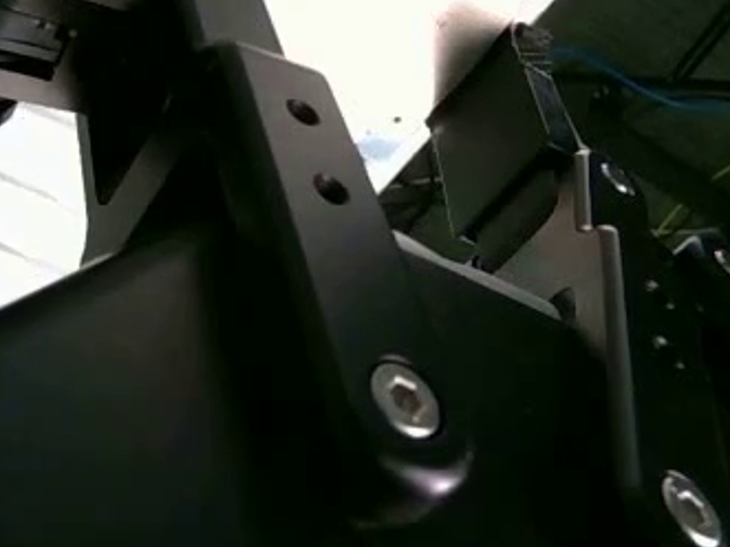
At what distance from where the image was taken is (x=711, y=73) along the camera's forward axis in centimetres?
132.2

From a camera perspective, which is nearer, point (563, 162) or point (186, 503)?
point (186, 503)

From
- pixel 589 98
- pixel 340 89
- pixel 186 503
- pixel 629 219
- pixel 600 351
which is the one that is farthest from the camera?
pixel 589 98

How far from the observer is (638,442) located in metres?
0.09

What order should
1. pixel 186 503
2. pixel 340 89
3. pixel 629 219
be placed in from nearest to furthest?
pixel 186 503, pixel 629 219, pixel 340 89

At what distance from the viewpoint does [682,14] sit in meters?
1.25

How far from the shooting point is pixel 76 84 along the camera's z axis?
0.374 ft

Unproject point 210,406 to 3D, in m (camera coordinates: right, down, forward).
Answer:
(-0.012, 0.011, 0.071)

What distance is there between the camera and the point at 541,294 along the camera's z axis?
11.6 centimetres

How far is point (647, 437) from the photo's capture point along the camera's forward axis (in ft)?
0.28

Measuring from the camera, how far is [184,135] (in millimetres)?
95

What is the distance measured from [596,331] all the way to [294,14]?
0.250 feet

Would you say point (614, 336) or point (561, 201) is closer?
point (614, 336)

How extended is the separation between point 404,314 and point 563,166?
64 millimetres

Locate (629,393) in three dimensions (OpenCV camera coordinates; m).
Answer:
(0.026, 0.012, 0.090)

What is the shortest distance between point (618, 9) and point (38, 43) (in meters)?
1.25

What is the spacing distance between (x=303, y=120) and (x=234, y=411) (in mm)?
36

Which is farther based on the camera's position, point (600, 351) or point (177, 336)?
point (600, 351)

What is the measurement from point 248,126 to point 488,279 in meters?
0.04

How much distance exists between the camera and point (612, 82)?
131.7 centimetres

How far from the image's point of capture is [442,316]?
3.67 inches

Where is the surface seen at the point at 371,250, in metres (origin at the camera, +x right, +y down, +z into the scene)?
(0.001, -0.002, 0.083)

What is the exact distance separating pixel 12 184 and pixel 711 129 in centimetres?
126.9
